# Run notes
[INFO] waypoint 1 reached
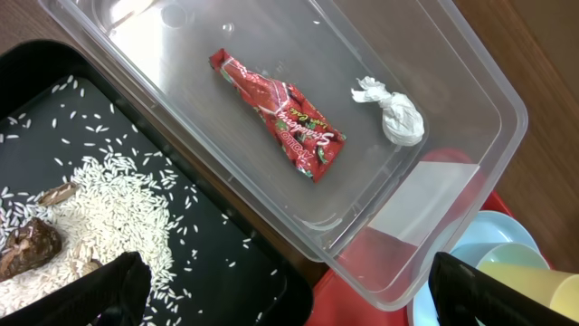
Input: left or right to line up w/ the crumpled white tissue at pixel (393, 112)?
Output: Right
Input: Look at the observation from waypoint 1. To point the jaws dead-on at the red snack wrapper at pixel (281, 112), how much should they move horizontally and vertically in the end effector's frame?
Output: Left 0.006 m; up 0.000 m
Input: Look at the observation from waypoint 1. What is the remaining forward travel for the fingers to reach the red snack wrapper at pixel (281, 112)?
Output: Approx. 0.176 m
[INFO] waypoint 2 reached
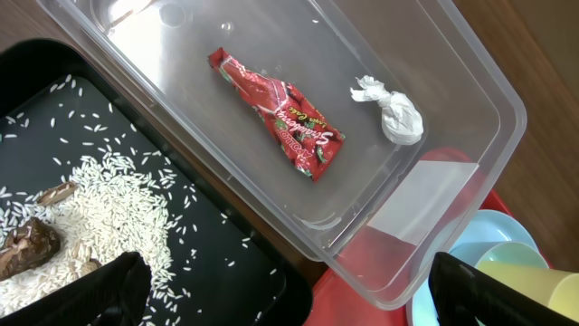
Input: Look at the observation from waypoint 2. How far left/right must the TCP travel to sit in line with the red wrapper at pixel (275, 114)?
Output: Left 0.012 m
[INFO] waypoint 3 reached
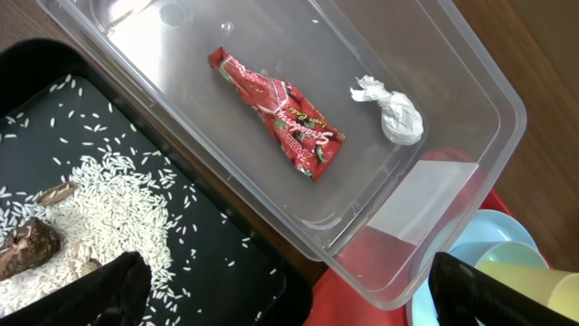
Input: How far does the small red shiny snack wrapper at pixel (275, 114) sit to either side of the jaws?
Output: Left 0.012 m
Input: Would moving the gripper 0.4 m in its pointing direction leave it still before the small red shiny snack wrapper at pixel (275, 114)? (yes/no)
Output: No
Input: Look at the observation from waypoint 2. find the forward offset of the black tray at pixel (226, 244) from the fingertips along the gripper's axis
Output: Approx. 0.121 m
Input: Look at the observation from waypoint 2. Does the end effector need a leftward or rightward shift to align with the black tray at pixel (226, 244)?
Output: Left
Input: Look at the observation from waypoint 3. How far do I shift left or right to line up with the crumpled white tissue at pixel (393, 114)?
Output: Right 0.095 m
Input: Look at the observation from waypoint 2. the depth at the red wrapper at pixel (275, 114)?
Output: Approx. 0.252 m
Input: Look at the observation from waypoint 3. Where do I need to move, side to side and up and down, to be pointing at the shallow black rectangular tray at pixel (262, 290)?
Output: Left 0.023 m; down 0.138 m
